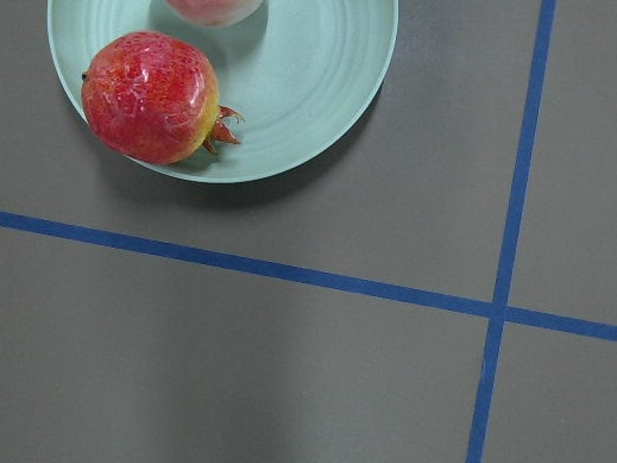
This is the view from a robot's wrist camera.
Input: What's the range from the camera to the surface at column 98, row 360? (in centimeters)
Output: That's 37.7 centimeters.
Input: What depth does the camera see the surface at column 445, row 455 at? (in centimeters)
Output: Roughly 37.5 centimeters.
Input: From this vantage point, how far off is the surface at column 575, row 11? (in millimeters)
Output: About 386 millimeters.
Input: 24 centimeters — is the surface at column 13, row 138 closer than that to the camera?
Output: No
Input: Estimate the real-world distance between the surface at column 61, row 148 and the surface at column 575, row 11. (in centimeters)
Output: approx 37.6 centimeters
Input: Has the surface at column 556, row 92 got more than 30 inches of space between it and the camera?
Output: No
